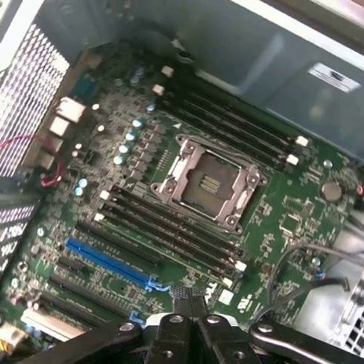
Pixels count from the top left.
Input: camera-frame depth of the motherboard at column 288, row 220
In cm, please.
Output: 31.1 centimetres
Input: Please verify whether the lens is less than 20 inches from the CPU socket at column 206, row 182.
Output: yes
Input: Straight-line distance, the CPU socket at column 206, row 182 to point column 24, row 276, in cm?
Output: 21.2 centimetres
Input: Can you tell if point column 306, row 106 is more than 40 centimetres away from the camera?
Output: no
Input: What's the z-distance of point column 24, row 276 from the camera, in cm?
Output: 30.0 centimetres
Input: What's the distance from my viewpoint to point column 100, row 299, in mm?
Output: 298 millimetres
